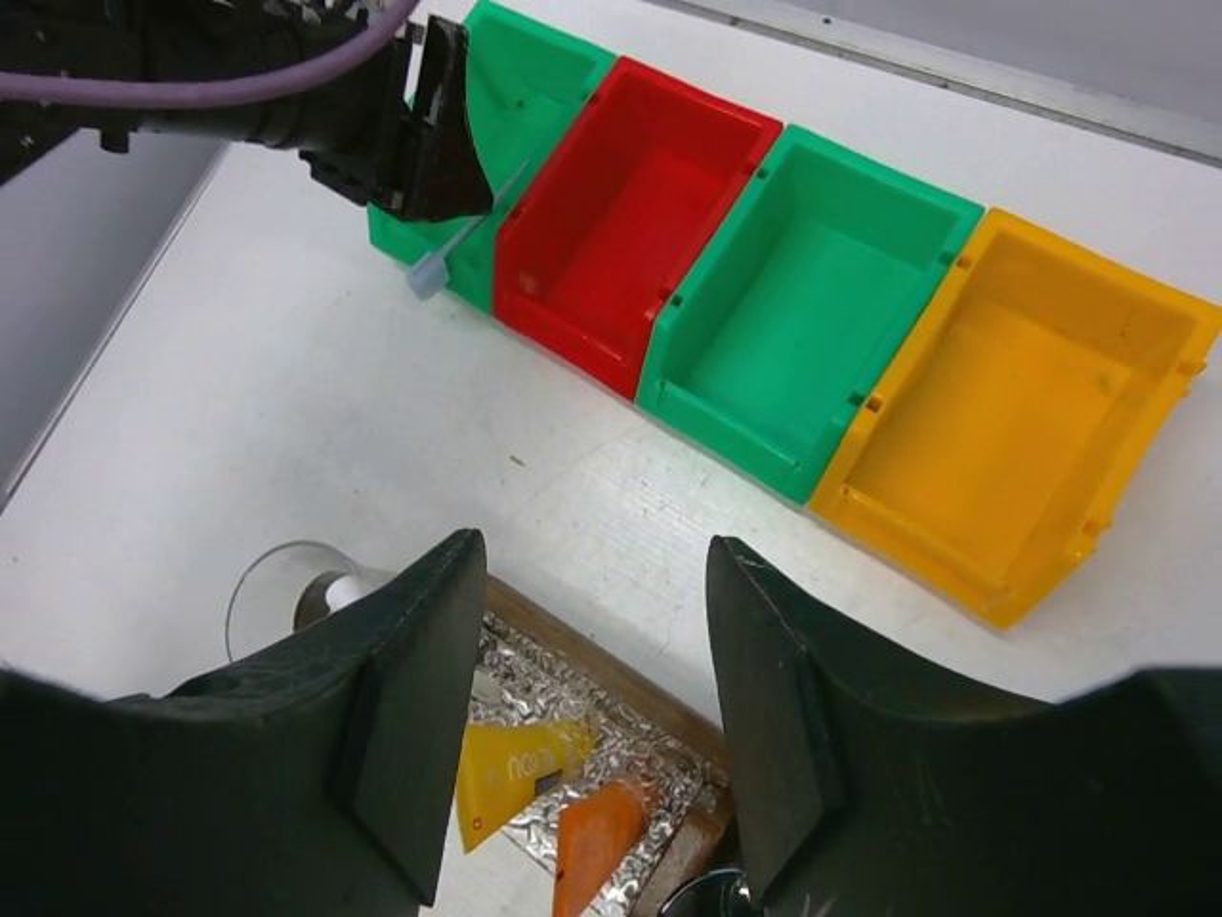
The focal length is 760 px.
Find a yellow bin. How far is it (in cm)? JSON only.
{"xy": [990, 453], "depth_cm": 43.1}
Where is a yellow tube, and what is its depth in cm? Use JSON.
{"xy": [510, 765], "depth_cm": 31.6}
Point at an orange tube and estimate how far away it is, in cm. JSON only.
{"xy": [604, 822], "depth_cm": 30.2}
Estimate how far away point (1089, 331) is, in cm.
41.0
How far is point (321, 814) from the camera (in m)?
0.064
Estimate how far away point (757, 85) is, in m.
0.539
